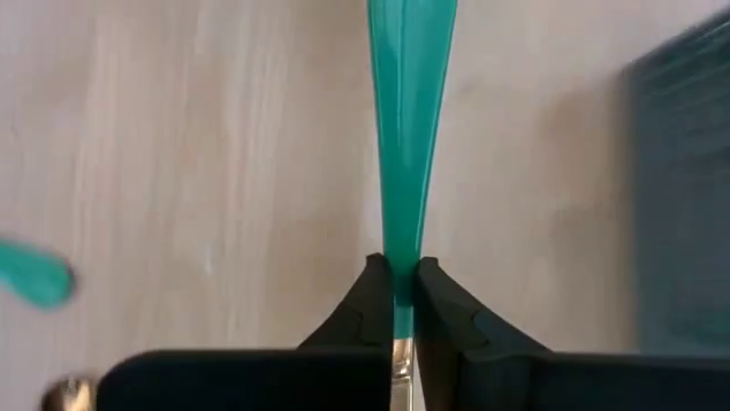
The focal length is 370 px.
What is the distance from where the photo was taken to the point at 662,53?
0.186 meters

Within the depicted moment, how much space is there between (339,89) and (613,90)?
0.531 ft

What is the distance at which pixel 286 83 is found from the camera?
0.648 feet

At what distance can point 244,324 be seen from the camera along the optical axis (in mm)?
185

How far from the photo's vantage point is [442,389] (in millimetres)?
69

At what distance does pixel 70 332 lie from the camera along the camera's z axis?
174mm

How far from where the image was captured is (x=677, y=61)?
17.8 centimetres

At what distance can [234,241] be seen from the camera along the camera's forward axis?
7.38 inches

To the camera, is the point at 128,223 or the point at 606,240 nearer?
the point at 128,223

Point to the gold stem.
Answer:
(402,365)

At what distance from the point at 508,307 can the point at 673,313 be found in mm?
76

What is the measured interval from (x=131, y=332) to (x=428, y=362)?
0.163 metres

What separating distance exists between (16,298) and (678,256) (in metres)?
0.313

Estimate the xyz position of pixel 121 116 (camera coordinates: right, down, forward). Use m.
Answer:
(-0.122, -0.044, 0.185)

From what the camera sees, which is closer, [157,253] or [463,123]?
[157,253]

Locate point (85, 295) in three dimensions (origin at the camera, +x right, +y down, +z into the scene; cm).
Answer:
(-13.3, 4.3, 17.6)

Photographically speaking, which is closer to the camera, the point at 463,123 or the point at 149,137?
the point at 149,137

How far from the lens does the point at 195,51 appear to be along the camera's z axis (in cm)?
19.3
